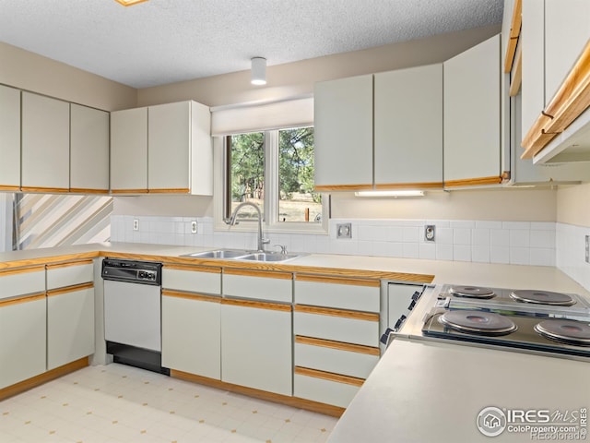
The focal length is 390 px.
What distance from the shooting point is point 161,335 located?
113 inches

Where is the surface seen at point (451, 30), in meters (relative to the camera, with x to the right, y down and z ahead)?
(1.06, -1.29, 2.62)

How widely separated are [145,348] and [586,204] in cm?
291

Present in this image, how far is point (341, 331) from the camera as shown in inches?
90.0

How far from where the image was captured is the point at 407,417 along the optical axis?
2.17 ft

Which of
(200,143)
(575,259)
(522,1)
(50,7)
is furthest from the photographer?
(200,143)

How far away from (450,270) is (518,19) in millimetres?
1352

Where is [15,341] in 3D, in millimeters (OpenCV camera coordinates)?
(-1865, 802, 2580)

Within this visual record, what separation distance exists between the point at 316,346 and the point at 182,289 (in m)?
1.06

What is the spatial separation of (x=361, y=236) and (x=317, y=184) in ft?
1.77

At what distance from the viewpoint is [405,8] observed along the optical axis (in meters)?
2.33

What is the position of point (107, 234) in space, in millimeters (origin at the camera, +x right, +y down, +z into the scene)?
(-2003, 143, 4133)

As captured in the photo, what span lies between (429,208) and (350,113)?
85 cm

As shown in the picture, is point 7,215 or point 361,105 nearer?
point 361,105

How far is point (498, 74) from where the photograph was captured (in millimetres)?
2004

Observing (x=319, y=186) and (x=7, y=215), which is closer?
(x=319, y=186)

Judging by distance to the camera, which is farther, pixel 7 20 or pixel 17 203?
pixel 17 203

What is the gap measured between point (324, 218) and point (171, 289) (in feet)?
4.17

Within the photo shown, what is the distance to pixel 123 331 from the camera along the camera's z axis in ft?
9.90

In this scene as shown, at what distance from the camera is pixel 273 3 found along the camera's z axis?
2.27 metres

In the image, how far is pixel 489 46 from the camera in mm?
2027

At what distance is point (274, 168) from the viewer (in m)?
3.29

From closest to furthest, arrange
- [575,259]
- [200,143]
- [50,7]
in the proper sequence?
[575,259], [50,7], [200,143]
